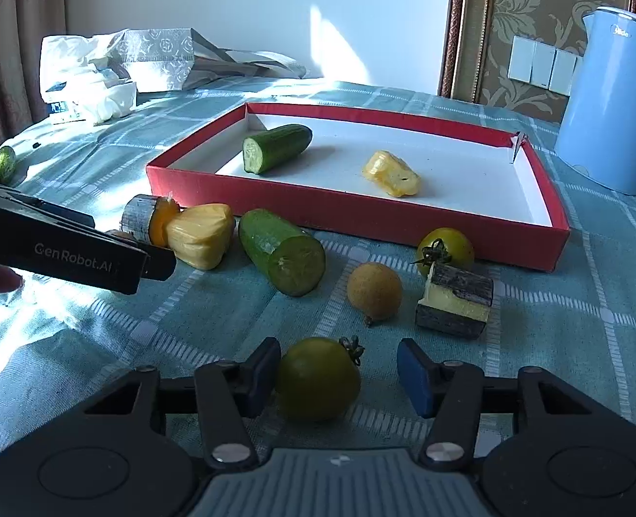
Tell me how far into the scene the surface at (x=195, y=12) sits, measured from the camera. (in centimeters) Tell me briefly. Roughly 77.0 cm from the viewpoint.
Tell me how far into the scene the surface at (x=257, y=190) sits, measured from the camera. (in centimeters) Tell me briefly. Estimated at 24.0 cm.
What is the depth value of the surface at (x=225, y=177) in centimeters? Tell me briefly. Depth: 24.0 cm.
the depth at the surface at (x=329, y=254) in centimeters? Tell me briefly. Depth: 23.2 cm.
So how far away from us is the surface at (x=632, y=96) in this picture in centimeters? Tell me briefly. I'd say 27.7 cm.
